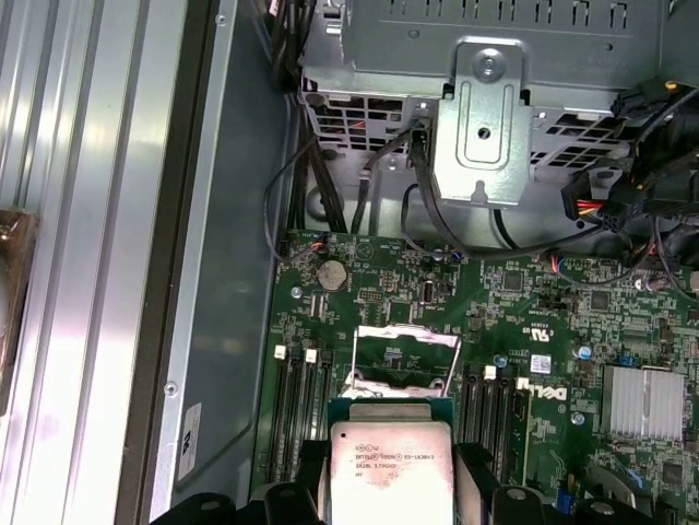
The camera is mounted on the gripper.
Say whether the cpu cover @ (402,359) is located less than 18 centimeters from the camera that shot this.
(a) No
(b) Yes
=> a
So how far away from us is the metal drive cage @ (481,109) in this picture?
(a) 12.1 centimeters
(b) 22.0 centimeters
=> b
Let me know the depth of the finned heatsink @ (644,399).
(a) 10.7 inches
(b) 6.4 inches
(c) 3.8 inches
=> a
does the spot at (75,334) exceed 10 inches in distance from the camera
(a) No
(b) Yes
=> b
